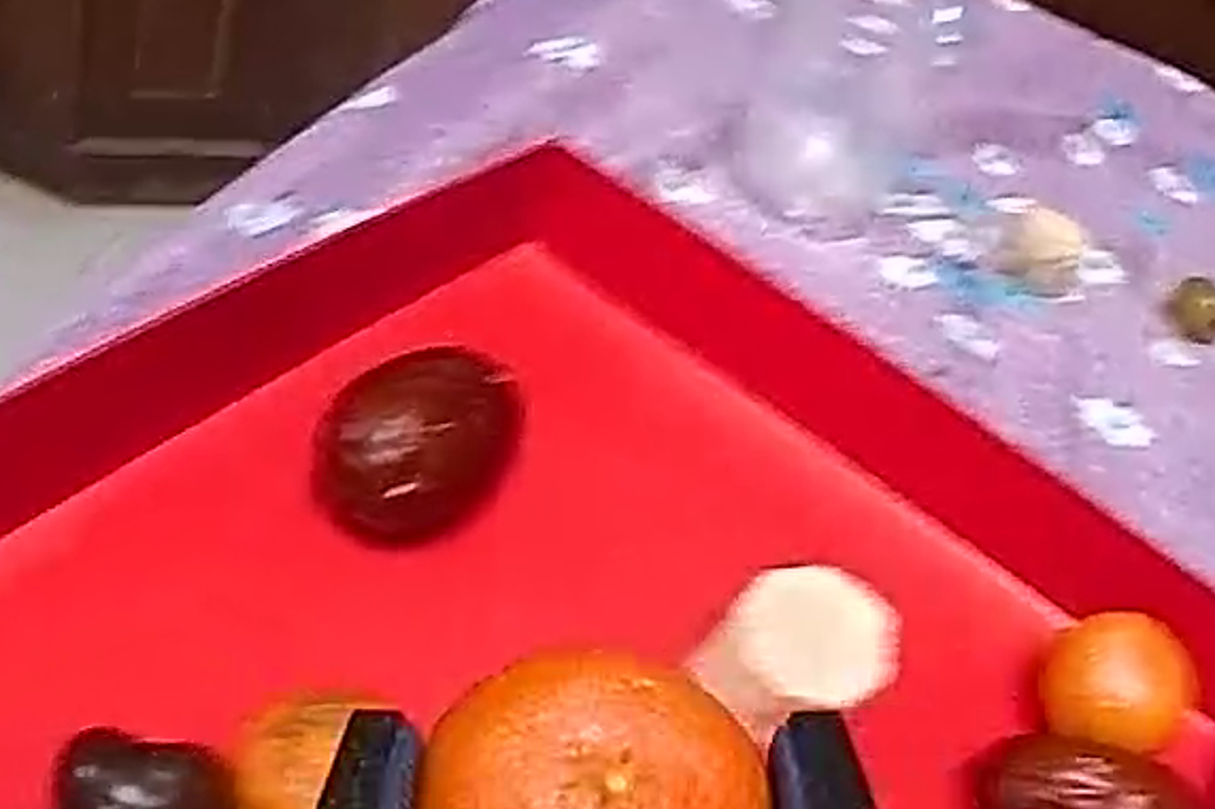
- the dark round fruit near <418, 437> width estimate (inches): 1.8
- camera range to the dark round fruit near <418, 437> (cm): 24.9
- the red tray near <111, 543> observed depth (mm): 234
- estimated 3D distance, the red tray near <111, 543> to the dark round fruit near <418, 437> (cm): 6.2
